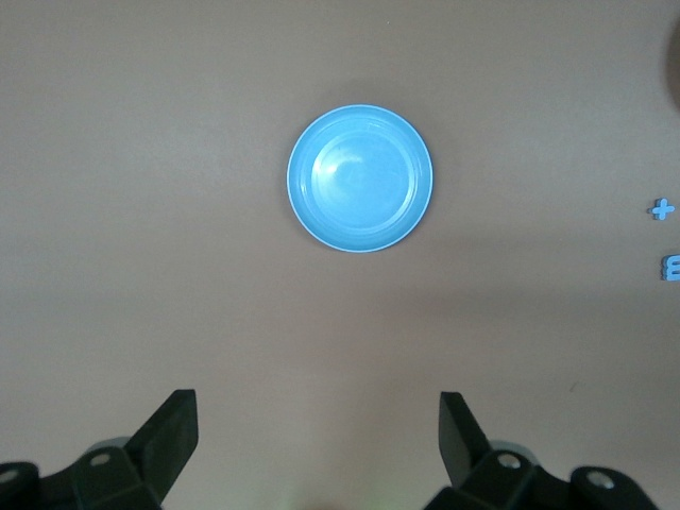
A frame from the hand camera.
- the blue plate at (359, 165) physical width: 197 millimetres
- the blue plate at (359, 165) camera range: 580 millimetres
